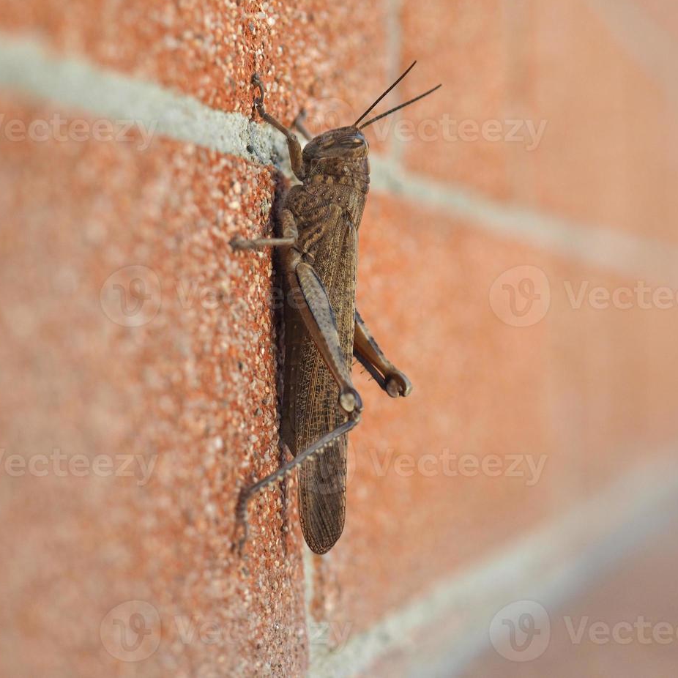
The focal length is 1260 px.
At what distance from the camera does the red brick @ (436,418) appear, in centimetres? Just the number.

22

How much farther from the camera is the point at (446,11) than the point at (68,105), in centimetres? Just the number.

9

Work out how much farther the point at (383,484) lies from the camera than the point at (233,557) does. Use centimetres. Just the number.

5

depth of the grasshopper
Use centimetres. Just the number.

16

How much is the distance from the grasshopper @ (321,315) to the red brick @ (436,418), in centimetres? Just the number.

6

